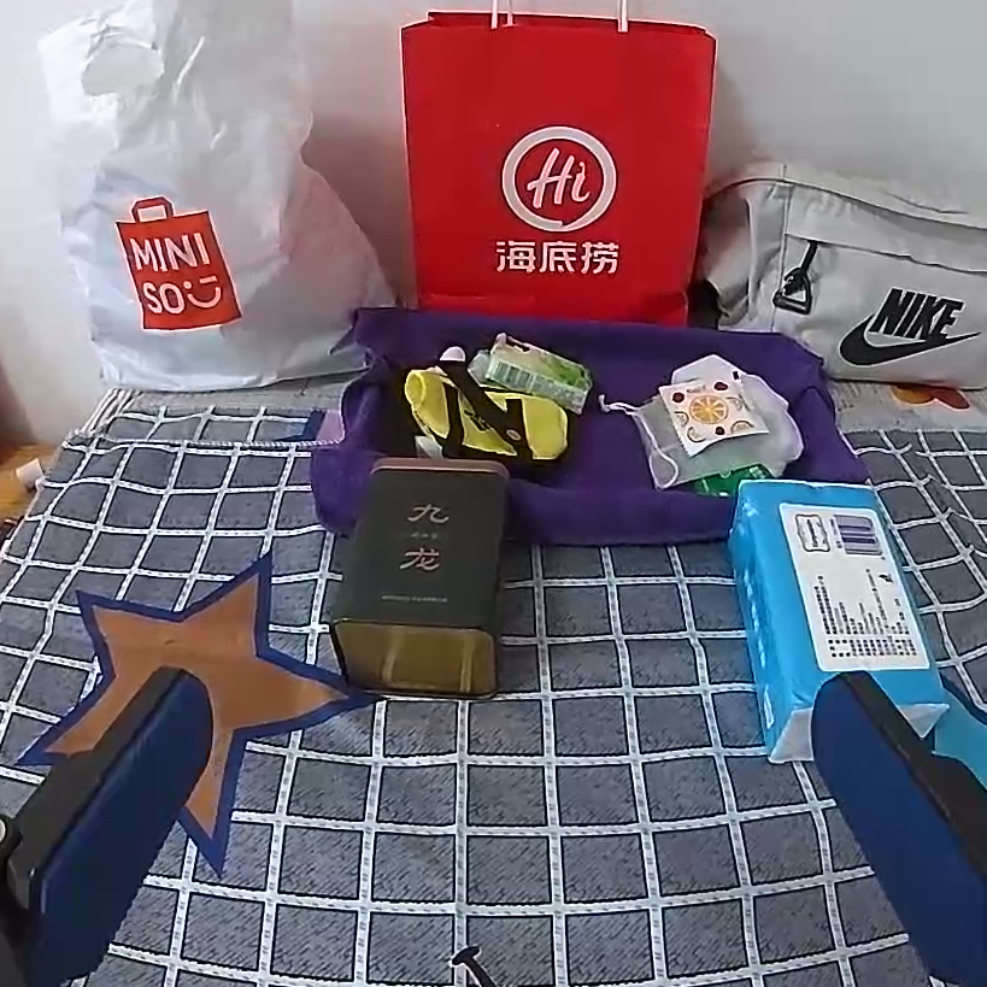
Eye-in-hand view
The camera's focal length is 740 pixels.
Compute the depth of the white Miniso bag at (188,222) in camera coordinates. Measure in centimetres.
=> Around 44.7 centimetres.
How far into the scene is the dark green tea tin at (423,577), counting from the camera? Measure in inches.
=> Around 14.0 inches.
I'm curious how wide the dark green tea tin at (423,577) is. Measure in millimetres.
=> Around 81 millimetres.
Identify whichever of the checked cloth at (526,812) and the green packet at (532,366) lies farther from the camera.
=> The green packet.
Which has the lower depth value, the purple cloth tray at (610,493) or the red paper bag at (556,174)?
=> The purple cloth tray.
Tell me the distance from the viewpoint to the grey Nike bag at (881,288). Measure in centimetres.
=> Around 56.0 centimetres.
